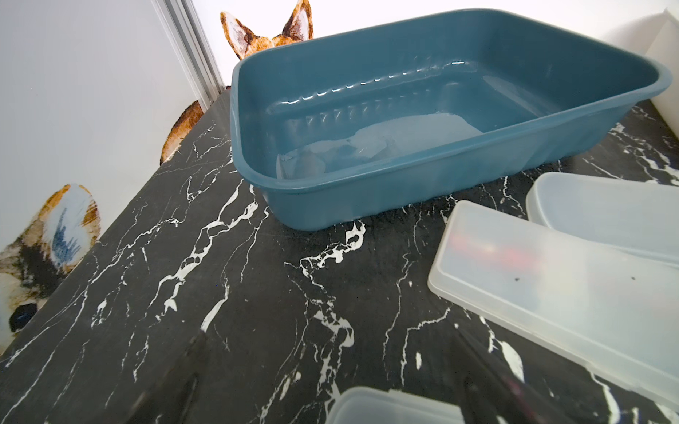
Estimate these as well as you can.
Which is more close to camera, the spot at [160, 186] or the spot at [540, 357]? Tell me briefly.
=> I'd say the spot at [540, 357].
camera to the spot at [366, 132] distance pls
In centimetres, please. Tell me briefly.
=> Its depth is about 29.2 cm.
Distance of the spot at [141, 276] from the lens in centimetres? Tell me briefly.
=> Looks like 20.0 cm.
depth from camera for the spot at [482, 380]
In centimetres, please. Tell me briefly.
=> Around 8.2 cm.
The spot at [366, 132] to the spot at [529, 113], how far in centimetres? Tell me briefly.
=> Estimated: 19.3 cm.
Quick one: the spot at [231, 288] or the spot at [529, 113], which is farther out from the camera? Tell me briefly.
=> The spot at [529, 113] is further.
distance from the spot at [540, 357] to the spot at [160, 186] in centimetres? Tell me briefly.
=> Just about 35.8 cm.
